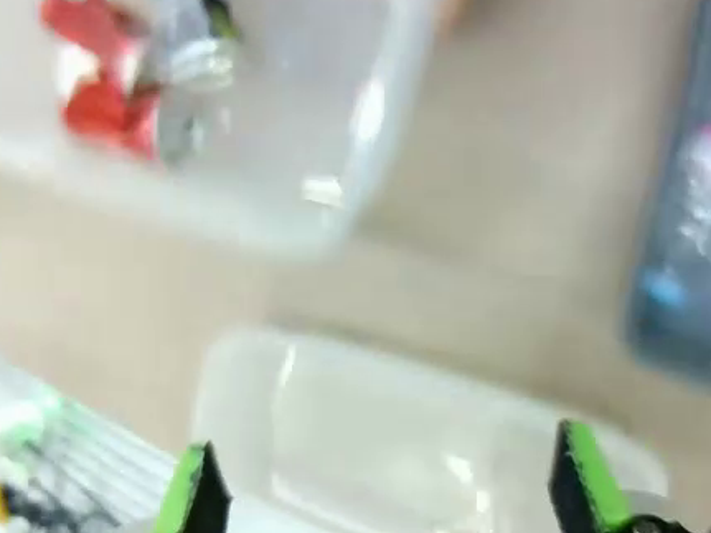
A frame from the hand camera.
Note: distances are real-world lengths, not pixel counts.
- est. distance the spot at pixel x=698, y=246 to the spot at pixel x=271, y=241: 34.2 centimetres
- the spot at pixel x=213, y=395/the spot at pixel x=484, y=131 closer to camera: The spot at pixel x=484, y=131
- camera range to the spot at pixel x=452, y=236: 45.4 centimetres
